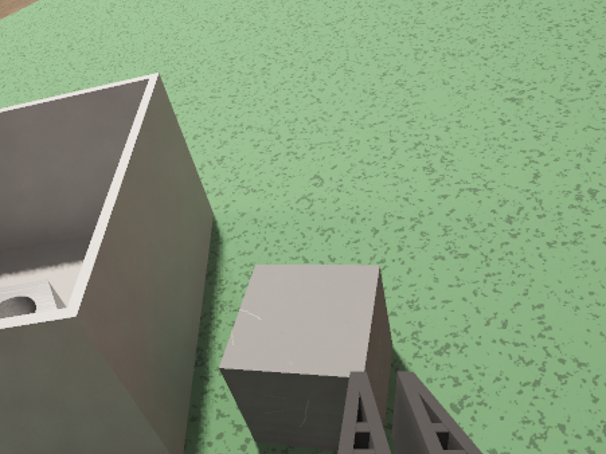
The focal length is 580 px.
How far off is the bin located at (x=19, y=226) from the block located at (x=307, y=349)? Roughly is fine.
Answer: About 19 centimeters
What's the distance to the bin located at (x=19, y=226) from the camera position? Roughly is fine.
Answer: About 28 centimeters
Need depth of the block located at (x=307, y=349) from the camera. Roughly is fine.
Answer: About 16 centimeters
Nearer to camera: the surface at (x=14, y=43), or the surface at (x=164, y=156)?
Answer: The surface at (x=164, y=156)
Between the surface at (x=497, y=53) and the surface at (x=516, y=250), which is nearer the lens?
Answer: The surface at (x=516, y=250)
depth of the surface at (x=122, y=222)
Roughly is fine.
Answer: About 17 centimeters
